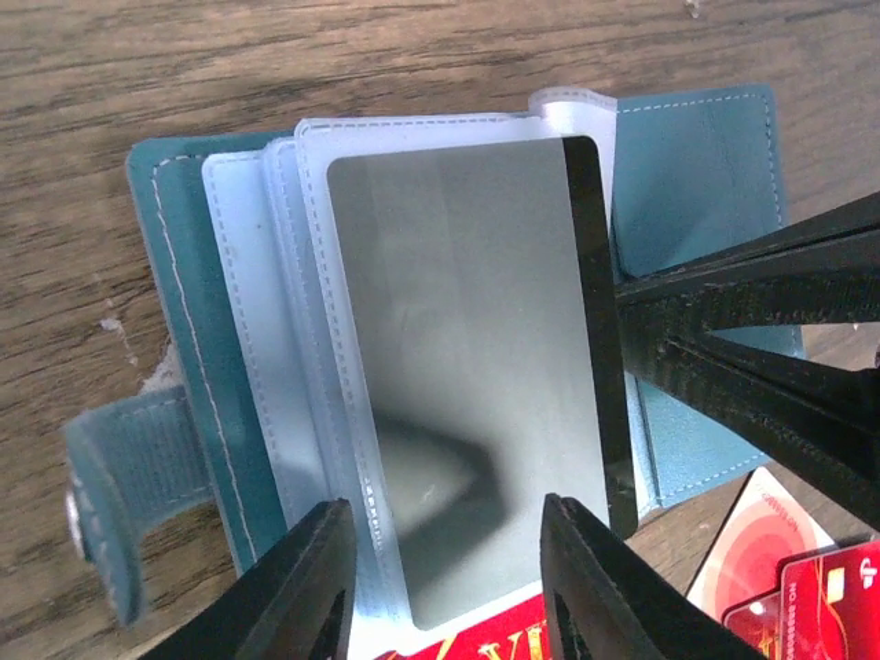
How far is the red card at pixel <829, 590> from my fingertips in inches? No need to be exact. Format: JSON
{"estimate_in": 6}
